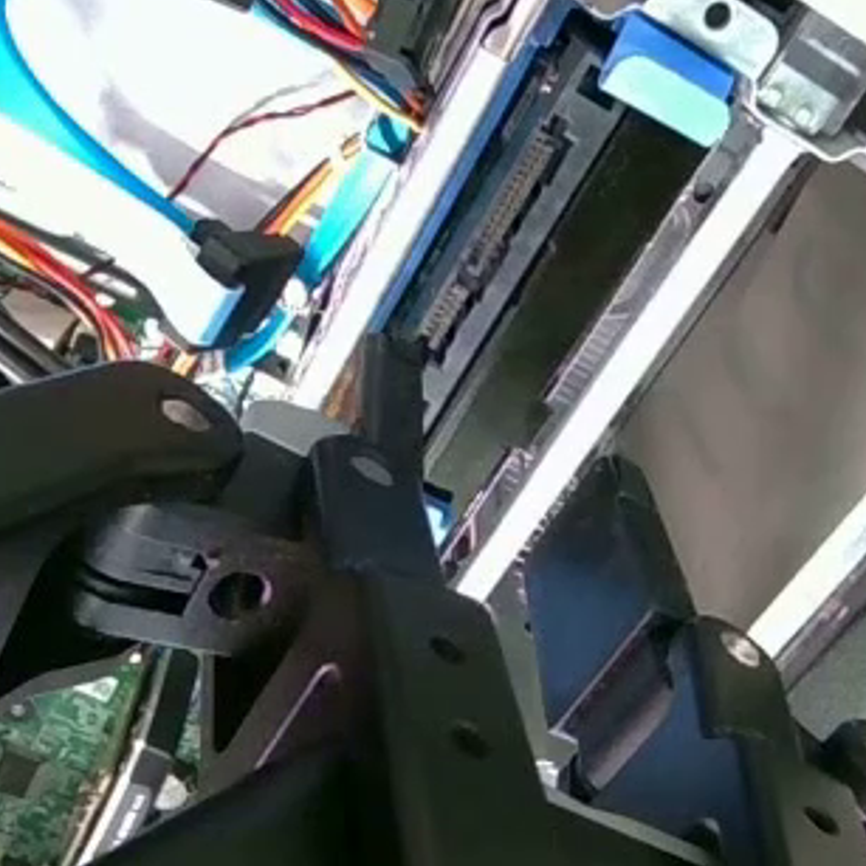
depth of the blue block at column 653, row 71 - 13.6 cm
the blue block at column 653, row 71 longest dimension - 1.6 cm
